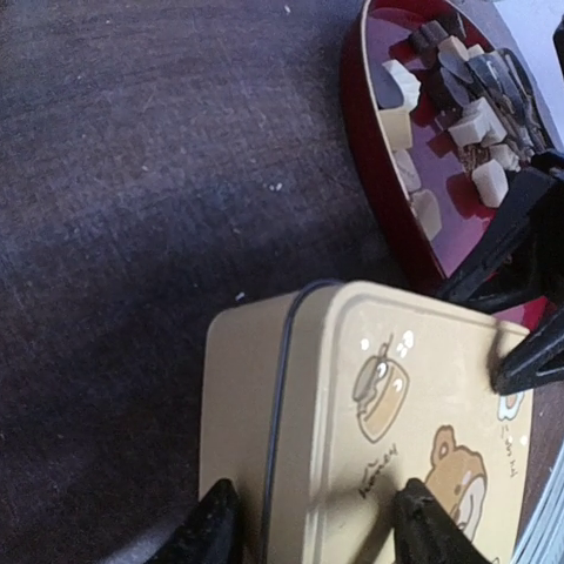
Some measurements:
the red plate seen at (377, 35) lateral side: right
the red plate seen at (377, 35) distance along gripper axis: 8 inches
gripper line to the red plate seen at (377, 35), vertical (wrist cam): up 6 inches
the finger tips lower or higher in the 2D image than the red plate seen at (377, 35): lower
